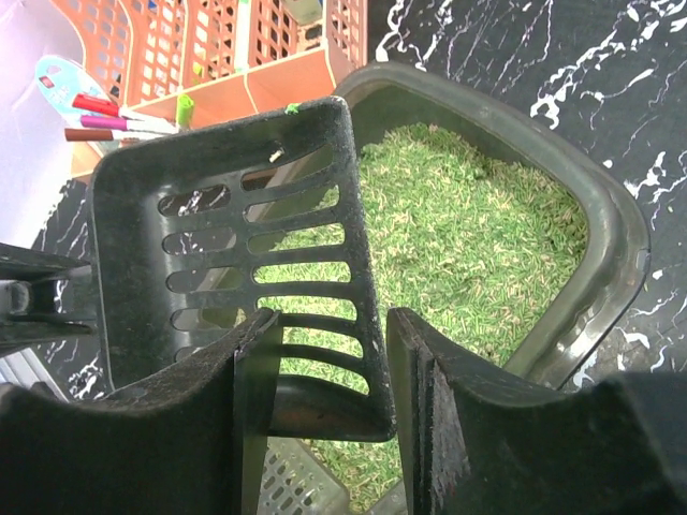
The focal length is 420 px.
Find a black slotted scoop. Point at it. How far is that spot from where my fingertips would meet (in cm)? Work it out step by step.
Where the fingertips would meet: pixel (321, 309), depth ≈ 14.9 cm
Black slotted scoop: pixel (170, 287), depth ≈ 17.2 cm
Forward = object depth - fingertip depth = 17.2 - 14.9 = 2.3 cm
Right of the fingertips ≈ -6.3 cm
Down from the fingertips ≈ -0.6 cm
Distance = √(forward² + right² + down²) = √(2.3² + (-6.3)² + (-0.6)²) = 6.7 cm
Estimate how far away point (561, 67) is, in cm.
35.0
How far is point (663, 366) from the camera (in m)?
0.287
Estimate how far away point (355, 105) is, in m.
0.325
